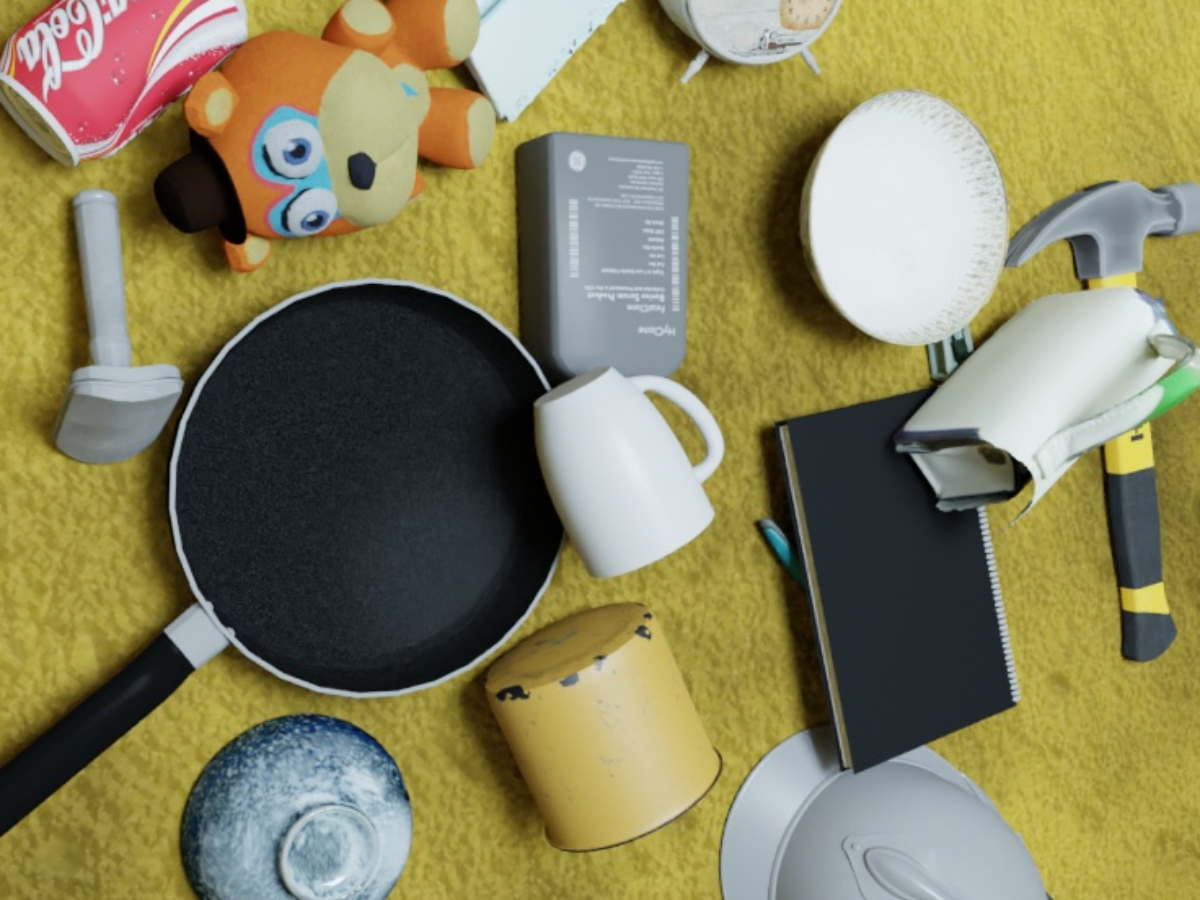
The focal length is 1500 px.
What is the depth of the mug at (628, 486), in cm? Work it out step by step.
Endpoints: (607, 367), (607, 578)
True size ≈ 10.7 cm
Size in pixels = 578 − 367 = 211 px
Distance from the camera = focal length × true size / size in pixels = 1500 × 10.7 / 211 = 76.1 cm
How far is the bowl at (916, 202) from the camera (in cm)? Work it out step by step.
Endpoints: (903, 89), (903, 345)
True size ≈ 15.0 cm
Size in pixels = 345 − 89 = 256 px
Distance from the camera = focal length × true size / size in pixels = 1500 × 15.0 / 256 = 87.9 cm
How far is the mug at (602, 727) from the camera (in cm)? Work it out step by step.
Endpoints: (554, 621), (649, 833)
True size ≈ 12.2 cm
Size in pixels = √((649 − 554)² + (833 − 621)²) = 232 px
Distance from the camera = focal length × true size / size in pixels = 1500 × 12.2 / 232 = 78.9 cm
